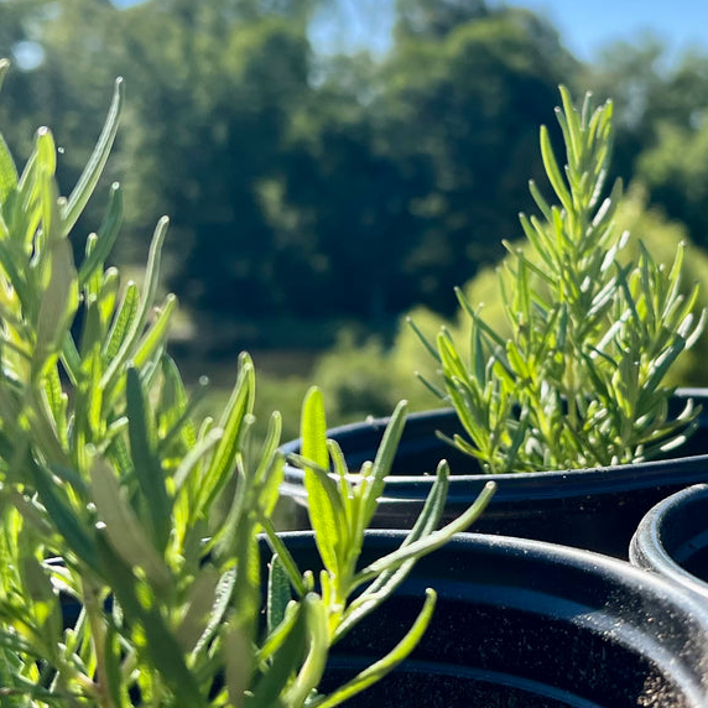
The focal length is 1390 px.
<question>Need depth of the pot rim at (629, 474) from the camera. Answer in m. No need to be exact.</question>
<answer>0.37</answer>
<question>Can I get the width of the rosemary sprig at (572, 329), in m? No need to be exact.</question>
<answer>0.09</answer>
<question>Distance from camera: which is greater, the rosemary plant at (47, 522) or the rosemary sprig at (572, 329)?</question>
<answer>rosemary sprig</answer>
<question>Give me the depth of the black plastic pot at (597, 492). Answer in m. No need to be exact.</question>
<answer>0.37</answer>
